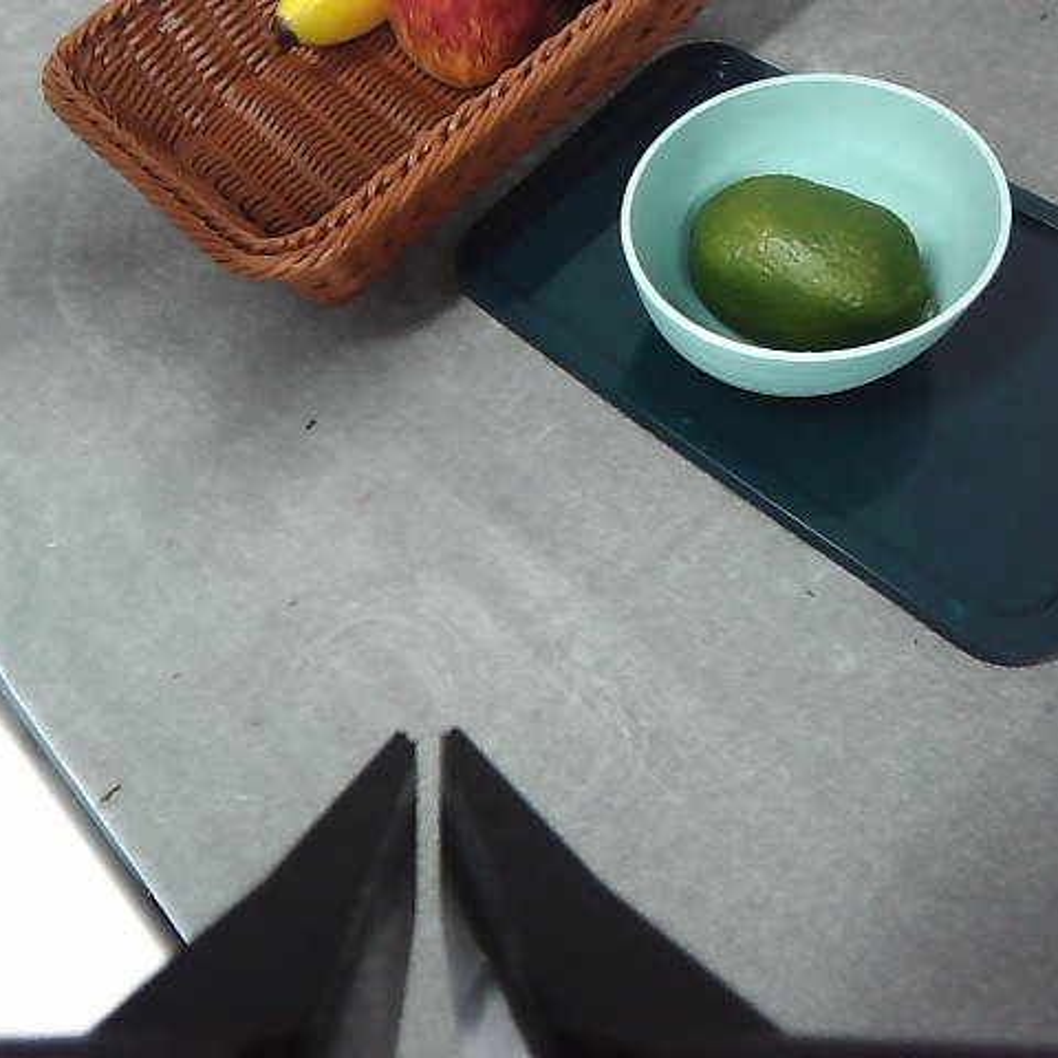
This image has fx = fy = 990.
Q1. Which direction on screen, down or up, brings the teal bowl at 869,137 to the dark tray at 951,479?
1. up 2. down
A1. 2

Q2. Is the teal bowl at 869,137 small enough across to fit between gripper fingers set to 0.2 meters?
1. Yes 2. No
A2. 1

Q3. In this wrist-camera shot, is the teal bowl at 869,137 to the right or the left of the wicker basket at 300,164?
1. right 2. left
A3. 1

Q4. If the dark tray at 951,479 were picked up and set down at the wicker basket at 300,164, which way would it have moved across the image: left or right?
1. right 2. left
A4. 2

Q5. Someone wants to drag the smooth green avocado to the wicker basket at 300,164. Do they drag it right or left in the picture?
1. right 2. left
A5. 2

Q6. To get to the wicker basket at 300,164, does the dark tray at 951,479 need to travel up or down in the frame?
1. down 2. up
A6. 2

